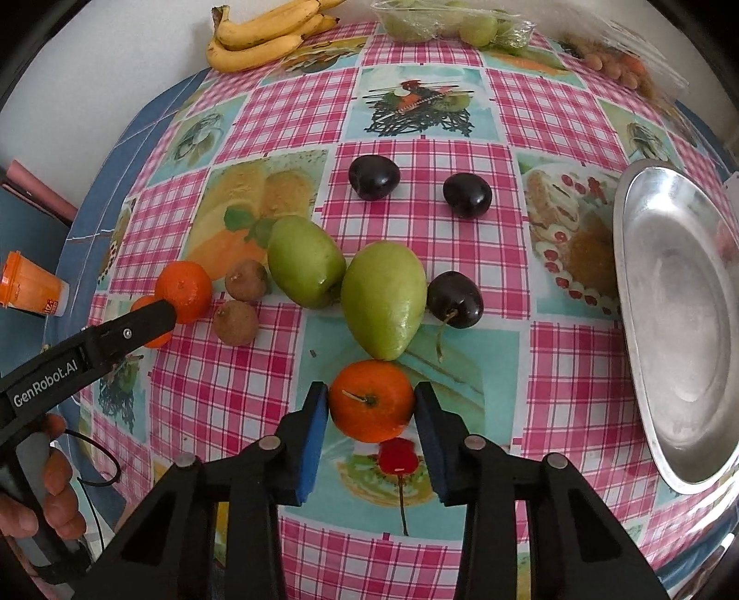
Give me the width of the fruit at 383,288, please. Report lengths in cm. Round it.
4

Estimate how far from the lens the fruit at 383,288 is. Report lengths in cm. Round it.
11

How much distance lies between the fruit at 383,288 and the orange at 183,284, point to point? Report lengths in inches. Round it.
5

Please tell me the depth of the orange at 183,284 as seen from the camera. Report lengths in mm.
140

